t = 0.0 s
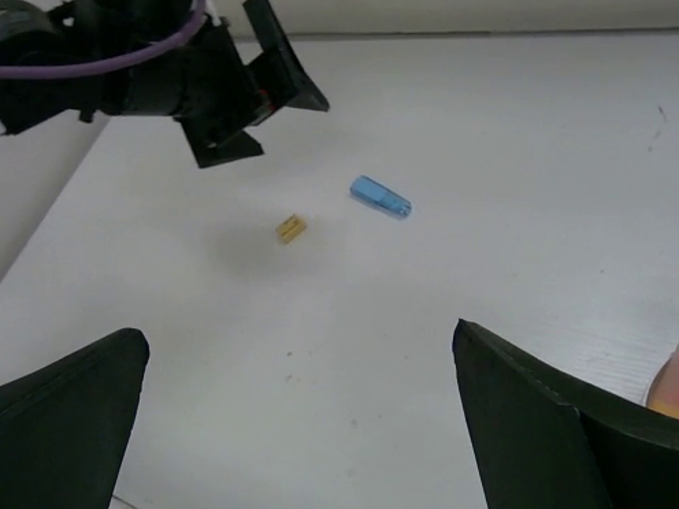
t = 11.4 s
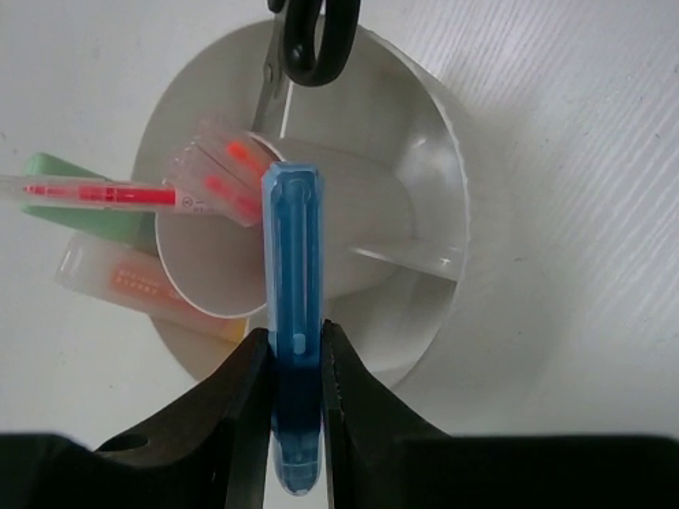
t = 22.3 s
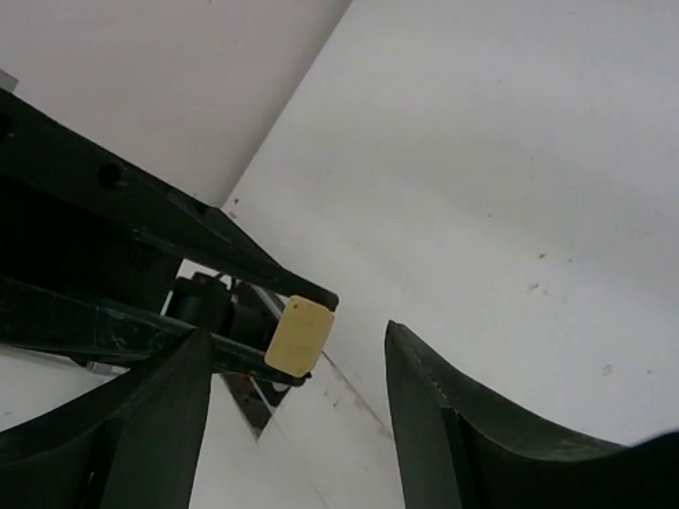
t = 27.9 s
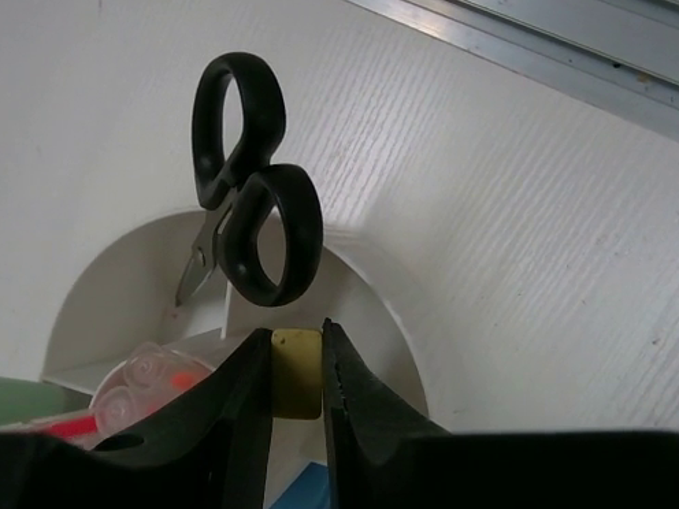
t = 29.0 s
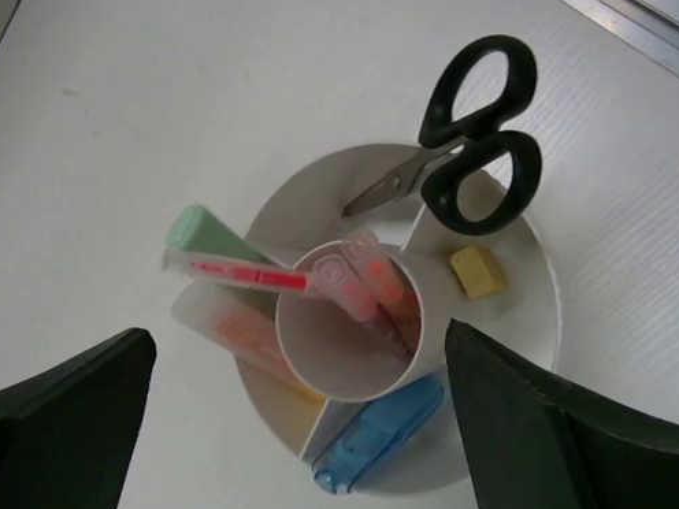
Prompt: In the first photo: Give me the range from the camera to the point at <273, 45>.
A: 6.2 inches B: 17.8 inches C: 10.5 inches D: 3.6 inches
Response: B: 17.8 inches

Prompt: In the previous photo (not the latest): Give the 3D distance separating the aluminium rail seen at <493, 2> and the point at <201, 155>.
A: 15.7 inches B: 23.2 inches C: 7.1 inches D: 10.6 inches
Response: C: 7.1 inches

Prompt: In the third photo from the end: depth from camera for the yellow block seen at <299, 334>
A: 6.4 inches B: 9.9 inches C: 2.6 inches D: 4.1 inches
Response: A: 6.4 inches

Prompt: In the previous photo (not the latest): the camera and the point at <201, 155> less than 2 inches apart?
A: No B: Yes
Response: A: No

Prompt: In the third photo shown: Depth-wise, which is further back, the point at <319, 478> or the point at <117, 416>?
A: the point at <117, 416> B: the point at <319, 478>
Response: B: the point at <319, 478>

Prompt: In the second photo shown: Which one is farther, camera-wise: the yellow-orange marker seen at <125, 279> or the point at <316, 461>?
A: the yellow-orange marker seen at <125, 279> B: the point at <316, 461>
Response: A: the yellow-orange marker seen at <125, 279>

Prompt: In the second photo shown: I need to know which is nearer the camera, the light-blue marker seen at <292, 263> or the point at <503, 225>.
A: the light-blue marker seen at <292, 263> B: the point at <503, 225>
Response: A: the light-blue marker seen at <292, 263>

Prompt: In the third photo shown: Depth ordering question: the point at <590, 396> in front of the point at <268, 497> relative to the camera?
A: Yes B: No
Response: A: Yes

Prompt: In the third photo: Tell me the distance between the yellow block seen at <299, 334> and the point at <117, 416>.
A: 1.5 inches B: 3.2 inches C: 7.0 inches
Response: B: 3.2 inches

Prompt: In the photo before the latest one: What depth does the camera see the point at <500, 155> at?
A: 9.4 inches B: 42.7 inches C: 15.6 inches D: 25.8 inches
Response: A: 9.4 inches

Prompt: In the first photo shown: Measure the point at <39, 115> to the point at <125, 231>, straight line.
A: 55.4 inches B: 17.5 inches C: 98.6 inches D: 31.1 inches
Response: B: 17.5 inches

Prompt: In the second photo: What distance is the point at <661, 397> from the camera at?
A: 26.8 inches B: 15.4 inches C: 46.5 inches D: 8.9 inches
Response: D: 8.9 inches

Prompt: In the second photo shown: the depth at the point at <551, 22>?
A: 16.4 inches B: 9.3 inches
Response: B: 9.3 inches

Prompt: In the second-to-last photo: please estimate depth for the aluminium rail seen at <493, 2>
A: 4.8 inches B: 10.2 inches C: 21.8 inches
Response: B: 10.2 inches

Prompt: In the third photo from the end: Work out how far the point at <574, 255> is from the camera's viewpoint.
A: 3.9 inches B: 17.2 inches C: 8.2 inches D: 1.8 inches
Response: B: 17.2 inches

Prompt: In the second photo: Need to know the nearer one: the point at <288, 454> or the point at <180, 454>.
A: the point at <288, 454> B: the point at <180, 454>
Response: B: the point at <180, 454>

